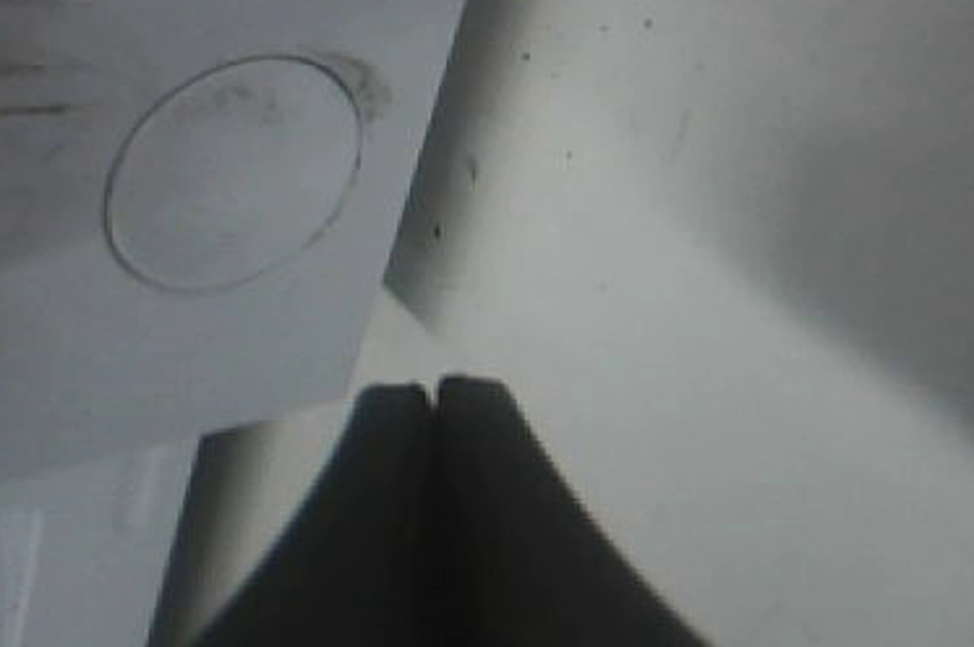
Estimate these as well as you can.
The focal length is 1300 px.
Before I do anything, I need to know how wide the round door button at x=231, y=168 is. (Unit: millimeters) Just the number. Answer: 35
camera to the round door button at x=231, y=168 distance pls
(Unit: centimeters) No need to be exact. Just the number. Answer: 16
